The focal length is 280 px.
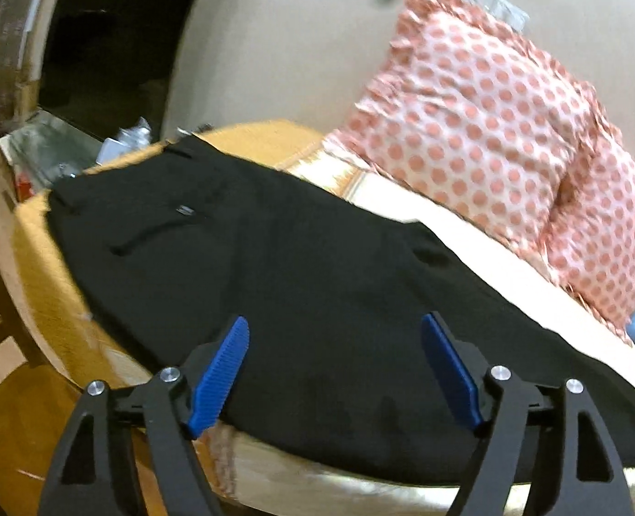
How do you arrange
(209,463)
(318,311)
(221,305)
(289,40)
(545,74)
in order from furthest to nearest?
(289,40), (545,74), (318,311), (221,305), (209,463)

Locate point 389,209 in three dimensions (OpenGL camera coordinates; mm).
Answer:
(101, 69, -387)

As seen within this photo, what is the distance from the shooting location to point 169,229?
0.570 ft

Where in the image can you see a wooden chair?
[12, 405]

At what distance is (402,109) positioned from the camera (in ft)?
1.483

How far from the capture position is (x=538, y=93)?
0.360 m

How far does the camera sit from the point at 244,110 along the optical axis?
0.674 m

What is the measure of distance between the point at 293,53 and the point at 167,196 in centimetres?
58.5

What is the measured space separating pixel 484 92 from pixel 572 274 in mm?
437

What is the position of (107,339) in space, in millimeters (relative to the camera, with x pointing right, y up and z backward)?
(-123, -48, -125)

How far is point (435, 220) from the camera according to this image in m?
0.421

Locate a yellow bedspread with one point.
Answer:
(48,277)

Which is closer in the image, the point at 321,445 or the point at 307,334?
the point at 321,445

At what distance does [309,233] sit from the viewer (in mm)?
237

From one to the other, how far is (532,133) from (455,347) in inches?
21.96

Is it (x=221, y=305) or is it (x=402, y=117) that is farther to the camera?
(x=402, y=117)

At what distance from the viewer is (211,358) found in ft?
0.274

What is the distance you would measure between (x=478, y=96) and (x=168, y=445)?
1.962 feet

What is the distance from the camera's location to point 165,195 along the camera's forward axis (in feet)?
0.651
